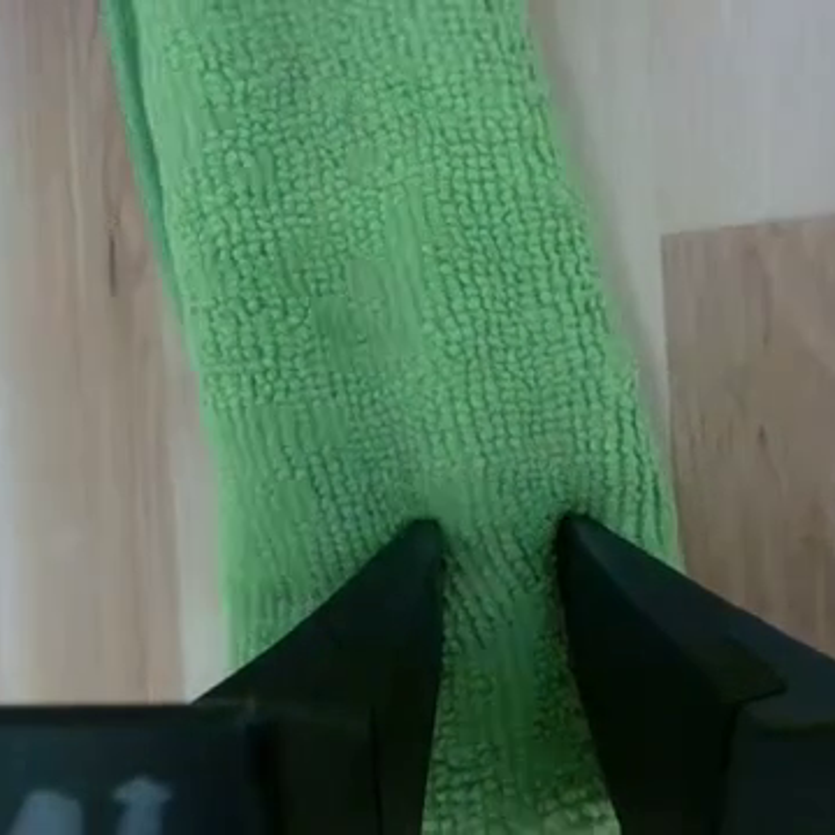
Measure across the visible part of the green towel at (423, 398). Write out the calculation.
True size ≈ 6.3 cm
Endpoints: (212, 441), (628, 357)
Apparent size = √((628 - 212)² + (441 - 357)²) = 424 px
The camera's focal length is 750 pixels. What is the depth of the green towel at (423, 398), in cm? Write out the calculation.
Depth = focal length × true size / apparent size = 750 × 6.3 / 424 = 11.1 cm
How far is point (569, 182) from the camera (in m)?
0.105
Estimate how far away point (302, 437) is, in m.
0.112
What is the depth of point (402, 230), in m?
0.110
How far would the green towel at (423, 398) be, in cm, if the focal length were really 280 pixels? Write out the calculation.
Depth = focal length × true size / apparent size = 280 × 6.3 / 424 = 4.2 cm
